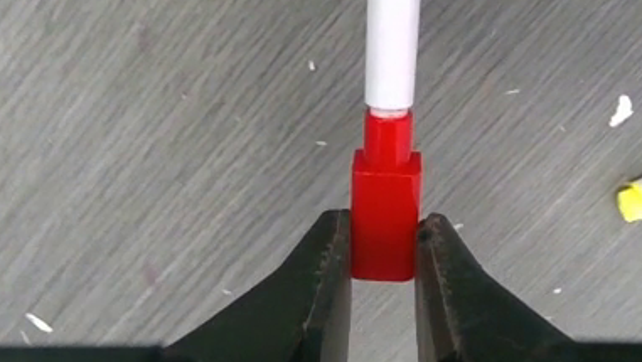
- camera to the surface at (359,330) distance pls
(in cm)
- About 24.4 centimeters
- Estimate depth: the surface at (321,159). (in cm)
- About 21.0 centimeters
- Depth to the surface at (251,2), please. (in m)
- About 0.185 meters
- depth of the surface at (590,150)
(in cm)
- About 22.0 centimeters
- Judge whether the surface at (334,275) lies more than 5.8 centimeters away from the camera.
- Yes
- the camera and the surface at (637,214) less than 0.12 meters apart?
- No
